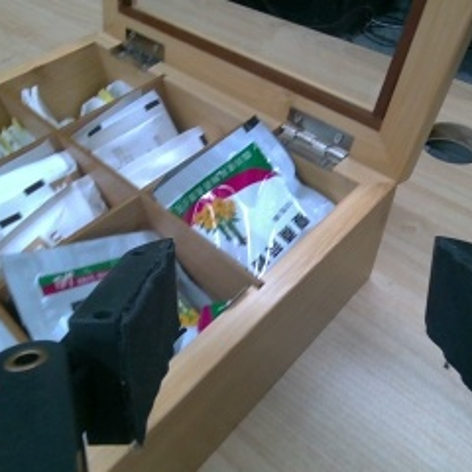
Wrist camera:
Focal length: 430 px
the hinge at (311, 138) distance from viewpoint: 8.3 in.
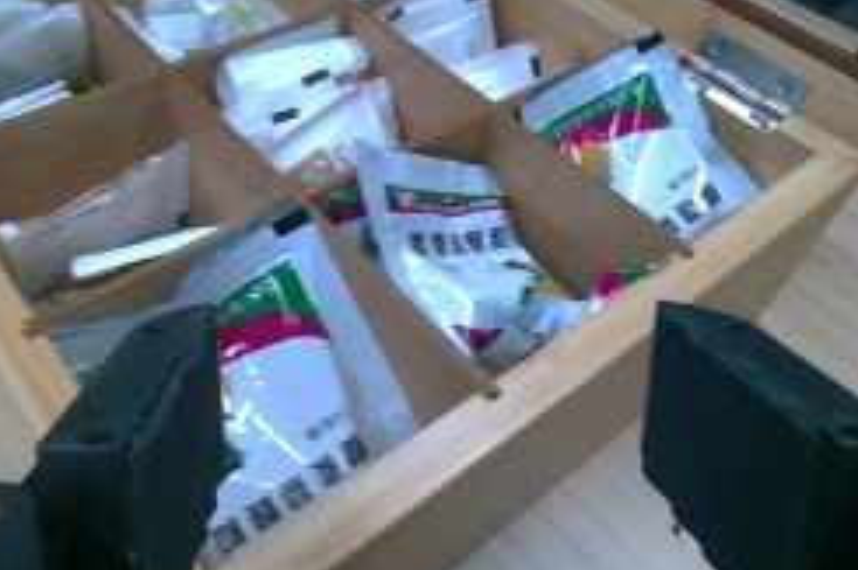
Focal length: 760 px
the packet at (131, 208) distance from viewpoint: 9.1 in.
